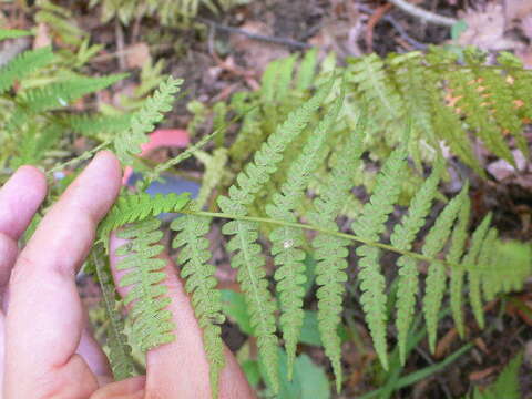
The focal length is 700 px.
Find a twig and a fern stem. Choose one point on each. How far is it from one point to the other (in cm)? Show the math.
Twig: at (256, 34), depth ~ 49.5 cm
Fern stem: at (326, 232), depth ~ 24.1 cm
Gap in the image plane ~ 13.0 cm
Depth gap = 49.5 - 24.1 = 25.4 cm
Distance = sqrt(gap in the image plane**2 + depth gap**2) = sqrt(13.0**2 + 25.4**2) = 28.5 cm
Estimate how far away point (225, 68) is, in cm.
49.9
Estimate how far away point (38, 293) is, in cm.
22.9
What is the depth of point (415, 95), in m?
0.31
